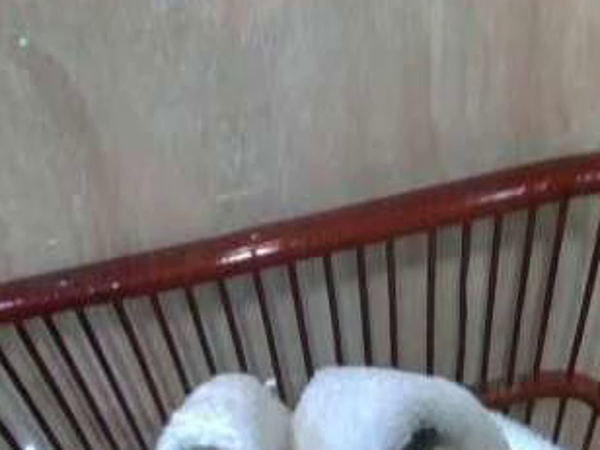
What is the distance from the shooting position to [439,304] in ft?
1.152

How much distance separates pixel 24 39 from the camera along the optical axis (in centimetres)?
25.2

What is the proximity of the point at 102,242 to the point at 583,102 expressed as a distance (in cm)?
23.9

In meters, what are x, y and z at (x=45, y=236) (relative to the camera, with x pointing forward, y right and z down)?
(0.306, -0.125, 0.004)

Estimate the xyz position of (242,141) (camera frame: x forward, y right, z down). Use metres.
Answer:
(0.292, -0.027, -0.029)

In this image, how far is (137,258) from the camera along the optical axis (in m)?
0.313

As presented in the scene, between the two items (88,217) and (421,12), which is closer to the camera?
(421,12)

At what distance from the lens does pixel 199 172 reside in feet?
0.975

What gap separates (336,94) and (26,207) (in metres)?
0.150

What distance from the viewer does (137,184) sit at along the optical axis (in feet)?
0.972

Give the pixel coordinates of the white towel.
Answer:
(337, 433)

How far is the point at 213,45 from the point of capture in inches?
10.40

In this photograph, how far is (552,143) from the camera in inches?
12.42

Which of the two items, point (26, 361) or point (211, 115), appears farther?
point (26, 361)

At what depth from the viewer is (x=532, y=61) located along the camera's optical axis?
0.289 m

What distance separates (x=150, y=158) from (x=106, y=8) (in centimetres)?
5.9

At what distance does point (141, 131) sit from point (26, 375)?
0.447 ft

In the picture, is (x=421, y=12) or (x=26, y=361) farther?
(x=26, y=361)
